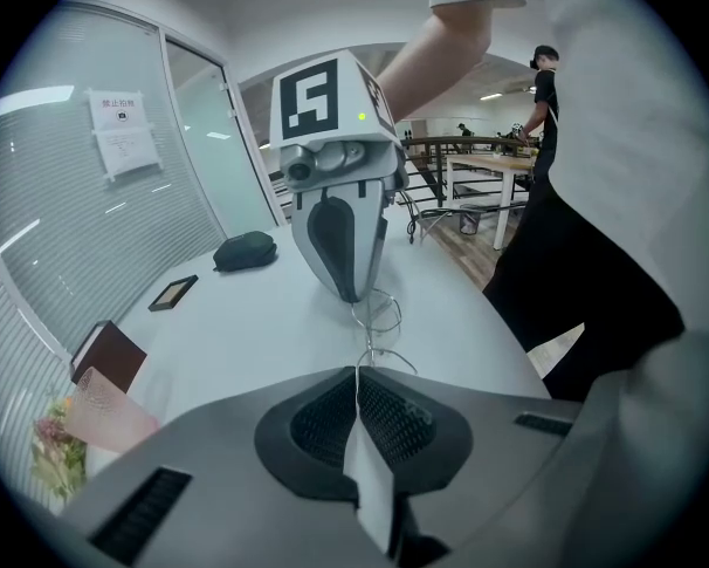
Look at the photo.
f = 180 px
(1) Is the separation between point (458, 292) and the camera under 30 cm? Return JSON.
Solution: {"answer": true}
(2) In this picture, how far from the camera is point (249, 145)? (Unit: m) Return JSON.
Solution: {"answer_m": 1.477}
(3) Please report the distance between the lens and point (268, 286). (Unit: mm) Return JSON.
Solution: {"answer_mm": 278}
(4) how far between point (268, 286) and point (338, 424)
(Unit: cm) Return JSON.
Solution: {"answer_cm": 25.1}
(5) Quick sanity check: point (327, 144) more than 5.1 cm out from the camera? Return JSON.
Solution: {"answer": true}
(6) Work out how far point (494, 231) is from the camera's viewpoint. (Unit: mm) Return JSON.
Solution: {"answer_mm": 1610}
